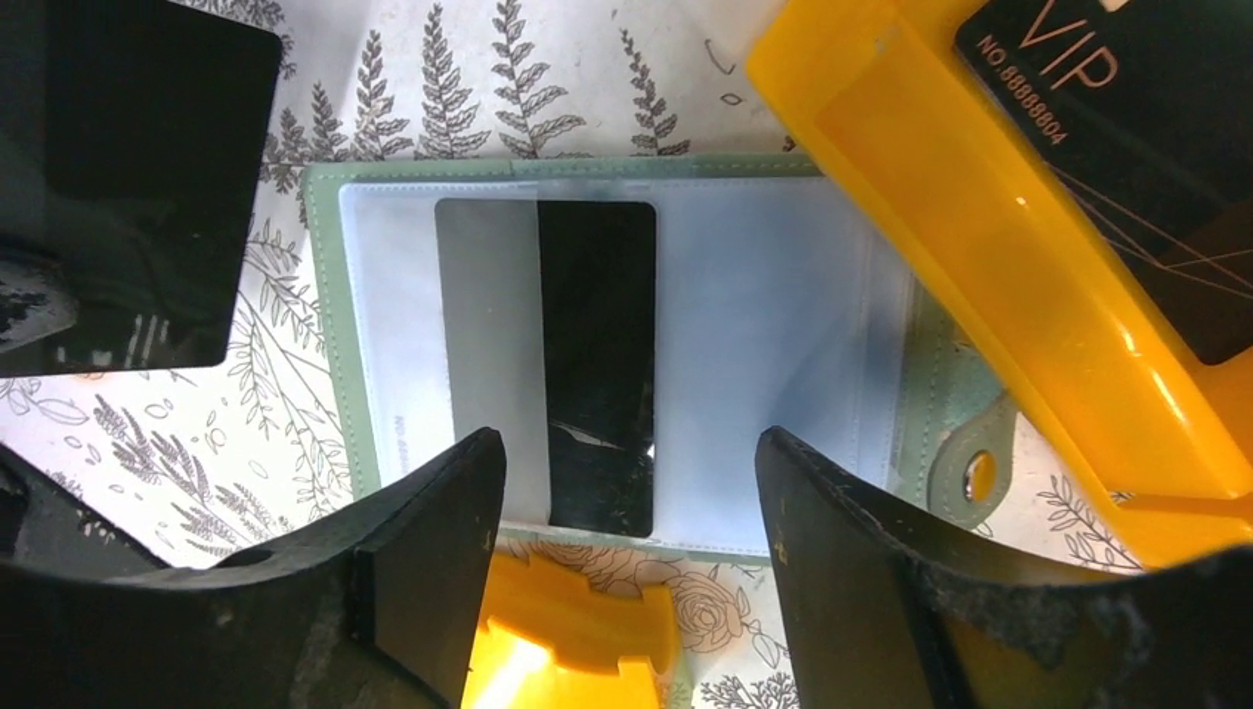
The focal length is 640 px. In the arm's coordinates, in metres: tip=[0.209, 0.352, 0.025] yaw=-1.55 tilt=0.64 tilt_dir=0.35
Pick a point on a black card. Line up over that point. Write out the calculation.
Black card: pixel (1116, 77)
Spot straight below the gripper: (639, 424)
Gap right in the image ≈ 0.092 m
Gap up in the image ≈ 0.076 m
Image right, in the arm's axes = (cos(yaw), sin(yaw)) = (cos(-1.55), sin(-1.55)) = (0.021, -1.000)
Image up, in the arm's axes = (-sin(yaw), cos(yaw)) = (1.000, 0.021)
Move = gap right · image right + gap up · image up = 0.092 · (0.021, -1.000) + 0.076 · (1.000, 0.021) = (0.078, -0.090) m
Goal = tip + move = (0.209, 0.352) + (0.078, -0.090) = (0.287, 0.262) m
Length of the move = √(0.078² + (-0.090)²) = 0.119 m
Lined up before moving (within 0.02 m)? 0.119 ≥ 0.02, so no
